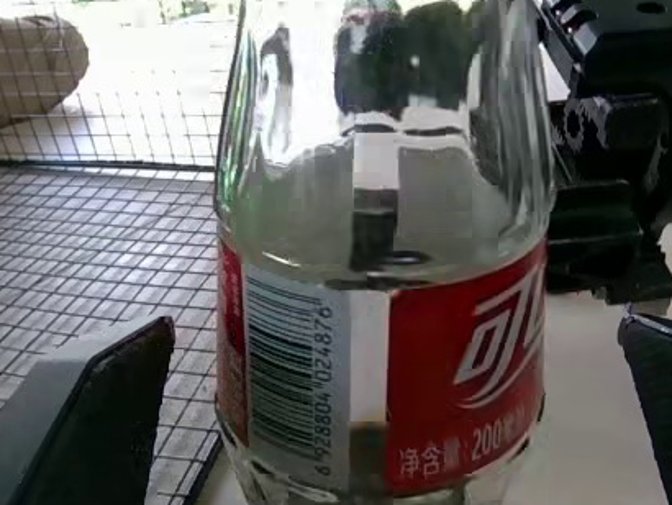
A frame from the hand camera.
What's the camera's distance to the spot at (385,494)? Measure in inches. 3.8 inches.
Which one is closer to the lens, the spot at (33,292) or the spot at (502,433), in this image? The spot at (502,433).
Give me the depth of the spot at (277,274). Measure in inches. 3.5 inches.
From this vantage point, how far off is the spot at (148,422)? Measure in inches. 3.6 inches.
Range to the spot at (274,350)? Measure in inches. 3.7 inches.
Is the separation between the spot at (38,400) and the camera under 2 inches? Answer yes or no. No.
